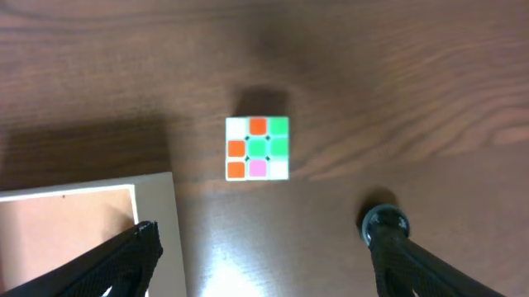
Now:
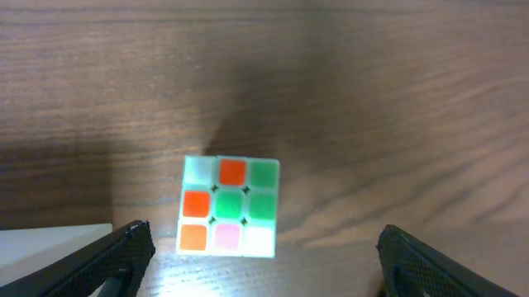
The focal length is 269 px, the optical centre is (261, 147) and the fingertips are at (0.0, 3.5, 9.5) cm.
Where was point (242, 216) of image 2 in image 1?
[267, 155]
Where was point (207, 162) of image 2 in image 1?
[241, 121]
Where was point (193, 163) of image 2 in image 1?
[231, 122]
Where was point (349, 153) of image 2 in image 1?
[338, 110]
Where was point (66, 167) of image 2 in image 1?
[134, 134]
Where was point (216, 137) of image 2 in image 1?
[240, 105]
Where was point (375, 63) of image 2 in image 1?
[356, 41]
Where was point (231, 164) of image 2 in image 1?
[256, 121]
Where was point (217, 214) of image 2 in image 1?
[250, 154]
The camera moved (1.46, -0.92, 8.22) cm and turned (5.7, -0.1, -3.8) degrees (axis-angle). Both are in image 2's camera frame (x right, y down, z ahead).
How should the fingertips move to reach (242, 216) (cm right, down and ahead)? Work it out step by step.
Match in image 1: (267, 155)
Lens distortion: small
With the camera's turn undone = (267, 155) rotated by (-5.7, 0.1, 3.8) degrees = (266, 182)
Shift in y = 182 - 216 = -34 px
Pixels from centre = 182 - 147 = 35 px
Depth = (focal length * move down - pixels from centre * move ahead) / shift = (269 * (-0.92) - 35 * 8.22) / (-34) = (-247.48 - 287.7) / (-34) = -535.18 / (-34) = 15.7 cm
Right of the camera = (x - centre x) * depth / focal length = (242 - 261) * 15.7 / 269 = -1.1 cm
Down from the camera = (y - centre y) * depth / focal length = (216 - 147) * 15.7 / 269 = 4.0 cm
From the fingertips = (right, down, depth) - fingertips = (-1.1, 4.0, 15.7) - (0.0, 3.5, 9.5) = (-1.1, 0.5, 6.2) cm
Between the fingers? no
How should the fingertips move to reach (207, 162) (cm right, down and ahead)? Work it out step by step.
Match in image 1: (241, 121)
Lens distortion: small
With the camera's turn undone = (241, 121) rotated by (-5.7, 0.1, 3.8) degrees = (242, 147)
Shift in x = 242 - 207 = 35 px
Pixels from centre = 242 - 261 = -19 px
Depth = (focal length * move right - pixels from centre * move ahead) / shift = (269 * 1.46 - (-19) * 8.22) / 35 = (392.74 - (-156.18)) / 35 = 548.92 / 35 = 15.7 cm
Right of the camera = (x - centre x) * depth / focal length = (207 - 261) * 15.7 / 269 = -3.2 cm
Down from the camera = (y - centre y) * depth / focal length = (162 - 147) * 15.7 / 269 = 0.9 cm
From the fingertips = (right, down, depth) - fingertips = (-3.2, 0.9, 15.7) - (0.0, 3.5, 9.5) = (-3.2, -2.6, 6.2) cm
Between the fingers? no
